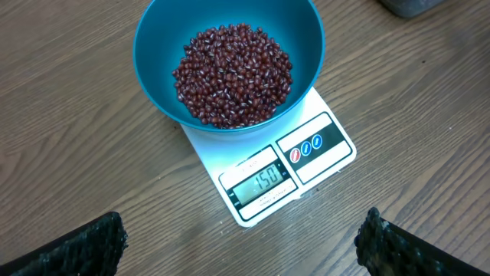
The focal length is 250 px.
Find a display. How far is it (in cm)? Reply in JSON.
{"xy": [261, 182], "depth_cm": 26.4}
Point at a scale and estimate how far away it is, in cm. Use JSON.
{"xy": [266, 164], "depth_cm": 26.8}
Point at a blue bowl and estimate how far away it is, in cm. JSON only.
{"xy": [174, 18], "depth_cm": 25.3}
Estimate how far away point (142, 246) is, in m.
0.27
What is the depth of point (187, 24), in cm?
26.9
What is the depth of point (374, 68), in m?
0.31
